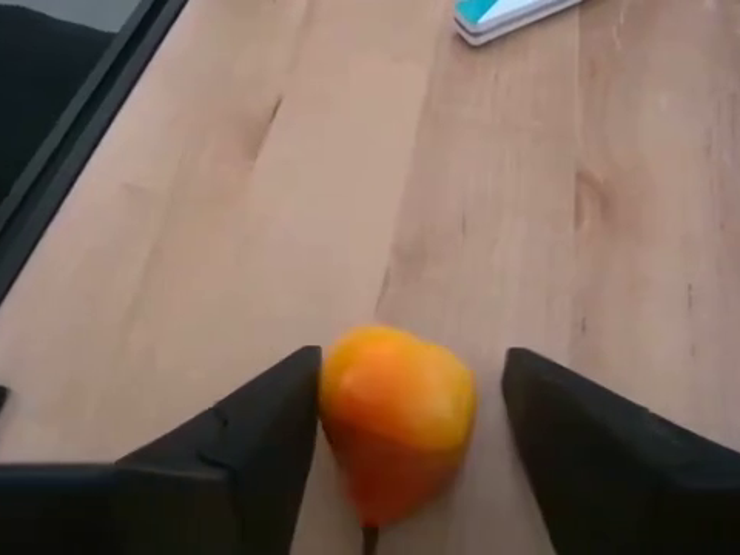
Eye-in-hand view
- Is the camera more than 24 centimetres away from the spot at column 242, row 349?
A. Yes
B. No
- B
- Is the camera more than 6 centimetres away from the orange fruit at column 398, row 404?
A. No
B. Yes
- B
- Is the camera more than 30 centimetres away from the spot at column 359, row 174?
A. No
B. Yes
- A
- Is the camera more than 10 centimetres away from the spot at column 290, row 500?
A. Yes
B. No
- B
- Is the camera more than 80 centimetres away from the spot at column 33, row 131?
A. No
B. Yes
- A
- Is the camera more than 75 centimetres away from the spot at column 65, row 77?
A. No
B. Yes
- A
